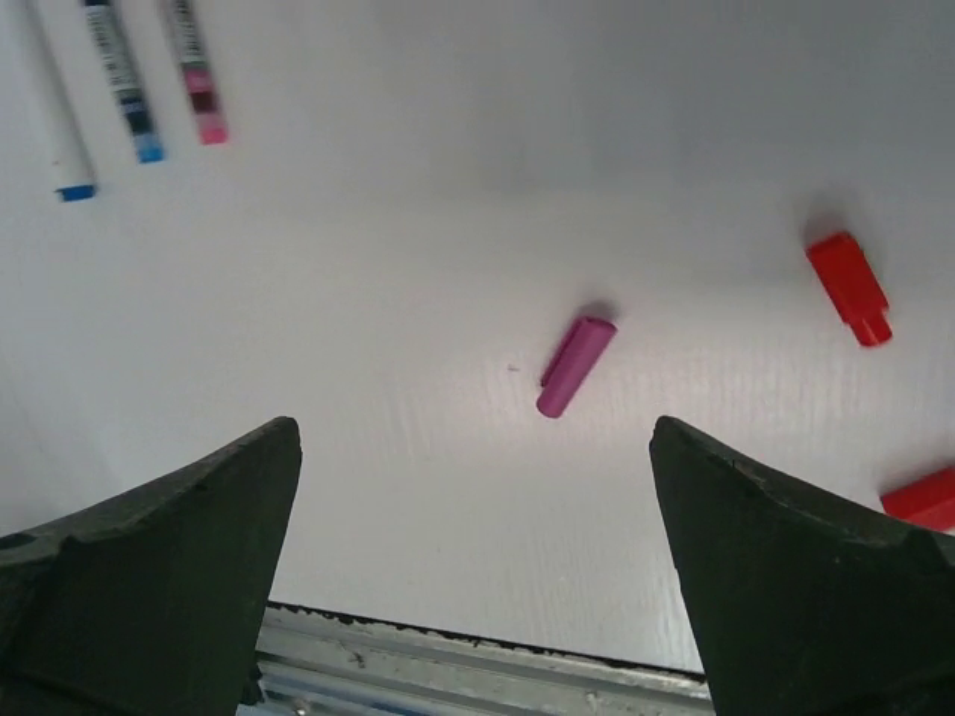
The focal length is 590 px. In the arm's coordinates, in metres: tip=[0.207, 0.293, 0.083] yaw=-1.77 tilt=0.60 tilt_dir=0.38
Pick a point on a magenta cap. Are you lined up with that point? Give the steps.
Magenta cap: pixel (588, 336)
Where the gripper would land, going straight down: (546, 329)
Offset right in the image: about 0.018 m
Offset up in the image: about 0.003 m
Image right, in the arm's axes = (cos(yaw), sin(yaw)) = (cos(-1.77), sin(-1.77)) = (-0.198, -0.980)
Image up, in the arm's axes = (-sin(yaw), cos(yaw)) = (0.980, -0.198)
Move = offset right * image right + offset up * image up = 0.018 * (-0.198, -0.980) + 0.003 * (0.980, -0.198) = (-0.001, -0.018) m
New position = tip + move = (0.207, 0.293) + (-0.001, -0.018) = (0.206, 0.275) m
Distance to move = sqrt((-0.001)^2 + (-0.018)^2) = 0.018 m
Lined up (within 0.02 m)? 0.018 < 0.02, so yes
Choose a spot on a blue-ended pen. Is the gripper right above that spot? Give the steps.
Blue-ended pen: pixel (124, 70)
Where the gripper would land, going straight down: (546, 329)
Offset right in the image: about -0.175 m
Offset up in the image: about 0.088 m
Image right, in the arm's axes = (cos(yaw), sin(yaw)) = (cos(-1.77), sin(-1.77)) = (-0.198, -0.980)
Image up, in the arm's axes = (-sin(yaw), cos(yaw)) = (0.980, -0.198)
Move = offset right * image right + offset up * image up = -0.175 * (-0.198, -0.980) + 0.088 * (0.980, -0.198) = (0.121, 0.154) m
New position = tip + move = (0.207, 0.293) + (0.121, 0.154) = (0.328, 0.447) m
Distance to move = sqrt(0.121^2 + 0.154^2) = 0.196 m
Lined up (within 0.02 m)? 0.196 >= 0.02, so no
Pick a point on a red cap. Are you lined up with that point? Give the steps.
Red cap: pixel (840, 264)
Where the gripper would land, going straight down: (546, 329)
Offset right in the image: about 0.087 m
Offset up in the image: about 0.035 m
Image right, in the arm's axes = (cos(yaw), sin(yaw)) = (cos(-1.77), sin(-1.77)) = (-0.198, -0.980)
Image up, in the arm's axes = (-sin(yaw), cos(yaw)) = (0.980, -0.198)
Move = offset right * image right + offset up * image up = 0.087 * (-0.198, -0.980) + 0.035 * (0.980, -0.198) = (0.017, -0.092) m
New position = tip + move = (0.207, 0.293) + (0.017, -0.092) = (0.224, 0.201) m
Distance to move = sqrt(0.017^2 + (-0.092)^2) = 0.094 m
Lined up (within 0.02 m)? 0.094 >= 0.02, so no
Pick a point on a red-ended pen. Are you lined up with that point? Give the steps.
Red-ended pen: pixel (187, 44)
Where the gripper would land, going straight down: (546, 329)
Offset right in the image: about -0.141 m
Offset up in the image: about 0.096 m
Image right, in the arm's axes = (cos(yaw), sin(yaw)) = (cos(-1.77), sin(-1.77)) = (-0.198, -0.980)
Image up, in the arm's axes = (-sin(yaw), cos(yaw)) = (0.980, -0.198)
Move = offset right * image right + offset up * image up = -0.141 * (-0.198, -0.980) + 0.096 * (0.980, -0.198) = (0.122, 0.119) m
New position = tip + move = (0.207, 0.293) + (0.122, 0.119) = (0.329, 0.412) m
Distance to move = sqrt(0.122^2 + 0.119^2) = 0.170 m
Lined up (within 0.02 m)? 0.170 >= 0.02, so no
